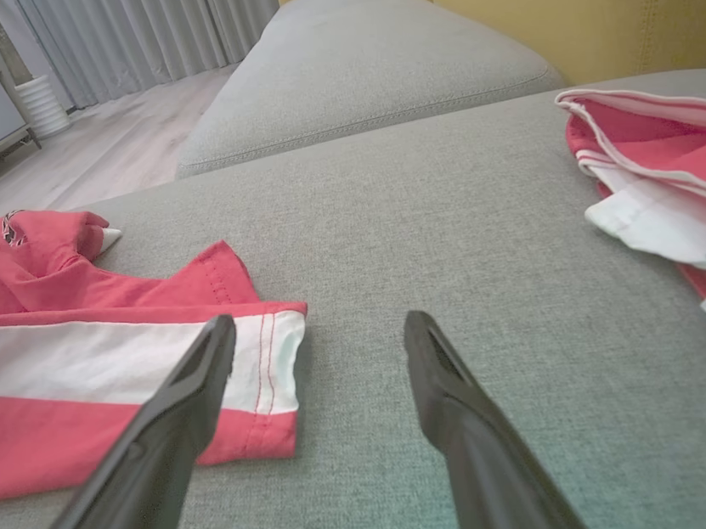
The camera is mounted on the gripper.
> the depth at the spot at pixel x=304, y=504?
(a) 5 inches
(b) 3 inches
a
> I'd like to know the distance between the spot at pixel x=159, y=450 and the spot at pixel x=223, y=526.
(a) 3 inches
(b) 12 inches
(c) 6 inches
a
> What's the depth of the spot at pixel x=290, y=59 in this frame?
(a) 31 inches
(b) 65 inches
a
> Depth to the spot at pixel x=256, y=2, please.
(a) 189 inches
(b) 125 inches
b
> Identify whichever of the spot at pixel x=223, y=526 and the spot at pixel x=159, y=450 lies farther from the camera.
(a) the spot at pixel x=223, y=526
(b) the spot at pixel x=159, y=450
a
